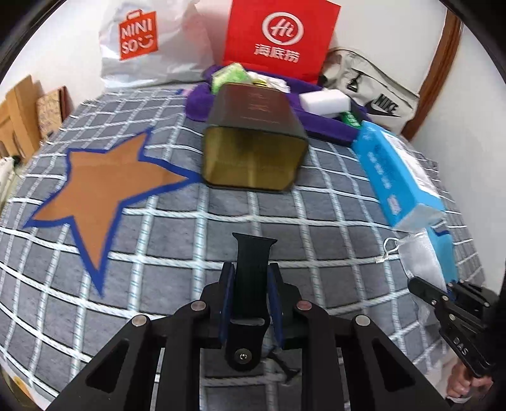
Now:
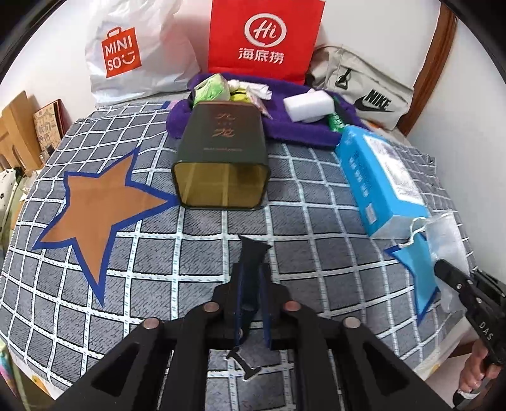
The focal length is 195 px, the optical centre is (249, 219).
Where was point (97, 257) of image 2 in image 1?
[98, 238]
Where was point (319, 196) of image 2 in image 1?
[344, 186]
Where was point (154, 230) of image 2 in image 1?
[172, 207]
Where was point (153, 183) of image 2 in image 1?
[171, 159]
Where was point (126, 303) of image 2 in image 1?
[134, 294]
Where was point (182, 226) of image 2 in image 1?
[206, 204]
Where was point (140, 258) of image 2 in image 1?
[154, 239]
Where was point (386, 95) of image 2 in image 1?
[394, 99]
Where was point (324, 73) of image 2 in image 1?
[335, 75]
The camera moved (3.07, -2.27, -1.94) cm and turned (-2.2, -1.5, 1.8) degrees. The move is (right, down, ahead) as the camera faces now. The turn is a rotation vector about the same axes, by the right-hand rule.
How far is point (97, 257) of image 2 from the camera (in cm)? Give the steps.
In image 1: (98, 238)
Lens distortion: too large to triangulate
Depth ≈ 14.0 cm
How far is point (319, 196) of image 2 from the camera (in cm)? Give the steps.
In image 1: (344, 186)
Lens distortion: too large to triangulate
Depth ≈ 21.9 cm
